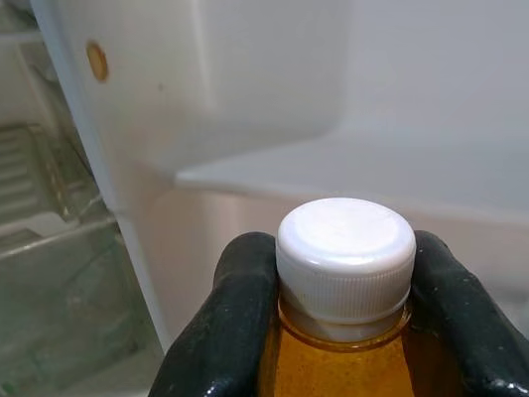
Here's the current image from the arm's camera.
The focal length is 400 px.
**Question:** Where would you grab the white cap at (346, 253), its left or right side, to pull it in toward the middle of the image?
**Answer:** left

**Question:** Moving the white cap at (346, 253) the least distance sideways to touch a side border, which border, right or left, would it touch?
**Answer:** right

